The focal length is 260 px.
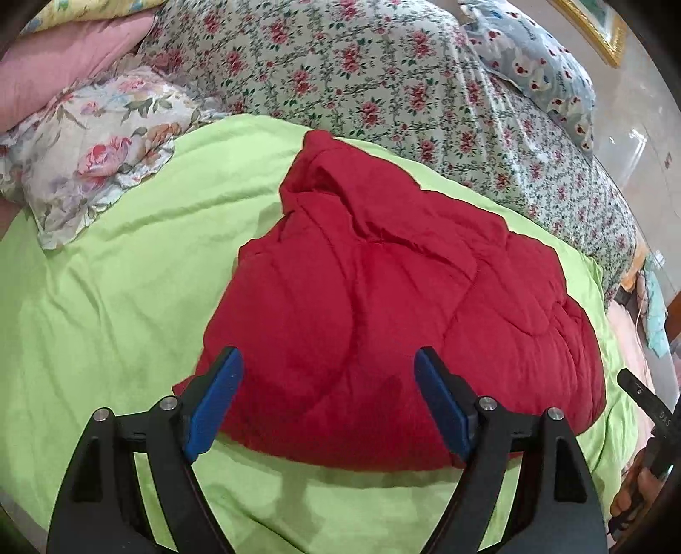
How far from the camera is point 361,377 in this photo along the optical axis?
0.463 ft

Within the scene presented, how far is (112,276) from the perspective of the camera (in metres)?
0.211

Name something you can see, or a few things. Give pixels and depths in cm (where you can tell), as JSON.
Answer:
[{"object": "red quilted blanket", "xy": [383, 307], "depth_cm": 16.5}, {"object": "big-flower pillow", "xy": [93, 149]}, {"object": "green sheet", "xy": [106, 298], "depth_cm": 19.3}, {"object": "flowery bedspread", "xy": [362, 72], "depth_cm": 37.1}]

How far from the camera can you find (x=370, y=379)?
141 mm

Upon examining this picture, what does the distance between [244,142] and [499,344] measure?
0.452 metres

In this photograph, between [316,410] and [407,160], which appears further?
[407,160]

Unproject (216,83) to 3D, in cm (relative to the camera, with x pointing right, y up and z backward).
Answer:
(-22.8, 39.8, -39.0)

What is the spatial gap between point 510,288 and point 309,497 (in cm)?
26.1

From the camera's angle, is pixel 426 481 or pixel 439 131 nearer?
pixel 426 481

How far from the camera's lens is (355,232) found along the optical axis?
20.5 cm

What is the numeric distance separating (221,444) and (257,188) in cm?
32.0

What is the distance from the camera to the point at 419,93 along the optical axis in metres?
0.390

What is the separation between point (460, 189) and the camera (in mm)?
508

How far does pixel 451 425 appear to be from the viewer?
0.070 meters

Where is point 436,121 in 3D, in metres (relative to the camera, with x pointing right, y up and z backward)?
(0.217, 0.319, -0.430)

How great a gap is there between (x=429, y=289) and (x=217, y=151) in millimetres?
381

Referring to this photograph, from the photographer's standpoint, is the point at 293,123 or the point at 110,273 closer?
the point at 110,273

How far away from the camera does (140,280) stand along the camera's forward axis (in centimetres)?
22.0
